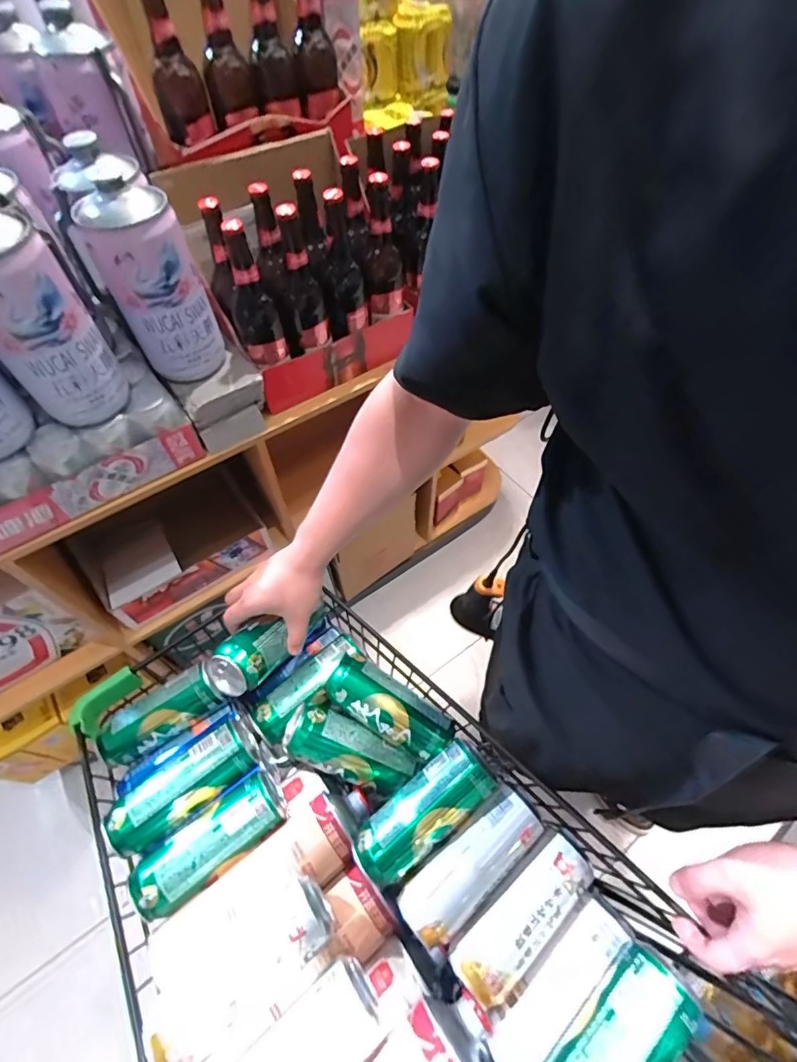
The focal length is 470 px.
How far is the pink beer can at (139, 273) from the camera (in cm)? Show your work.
Opposite edges: (99, 170), (209, 377)
Physical span ≈ 31.4 cm
Span in the image = √((209 - 99)² + (377 - 170)²) = 234 px
Depth = focal length × physical span / span in the image = 470 × 31.4 / 234 = 63.1 cm
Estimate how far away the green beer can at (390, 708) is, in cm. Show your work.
Opposite edges: (333, 671), (444, 748)
Physical span ≈ 16.7 cm
Span in the image = √((444 - 333)² + (748 - 671)²) = 135 px
Depth = focal length × physical span / span in the image = 470 × 16.7 / 135 = 58.1 cm
